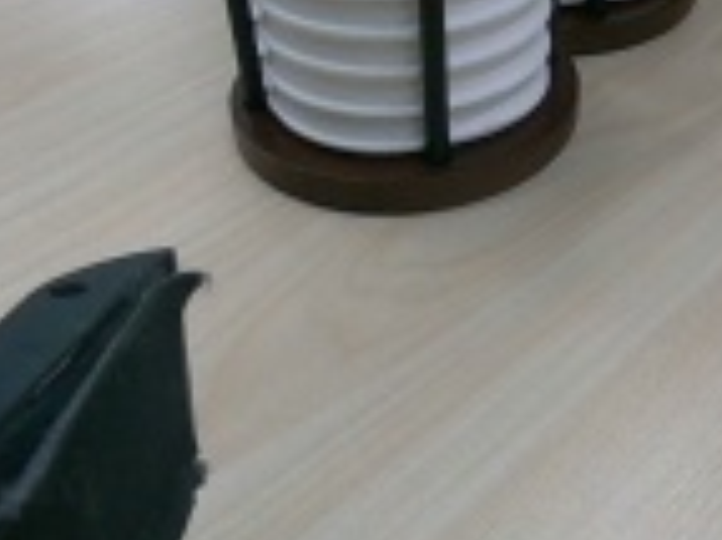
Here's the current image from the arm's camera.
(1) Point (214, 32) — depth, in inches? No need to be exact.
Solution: ~15in
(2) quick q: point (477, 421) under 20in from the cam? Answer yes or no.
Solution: yes
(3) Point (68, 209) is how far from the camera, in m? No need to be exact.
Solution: ~0.31m
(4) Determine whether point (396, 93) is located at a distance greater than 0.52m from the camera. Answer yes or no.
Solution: no
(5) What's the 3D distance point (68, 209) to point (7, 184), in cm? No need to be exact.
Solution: ~2cm
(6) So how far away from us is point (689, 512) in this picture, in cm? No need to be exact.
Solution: ~21cm
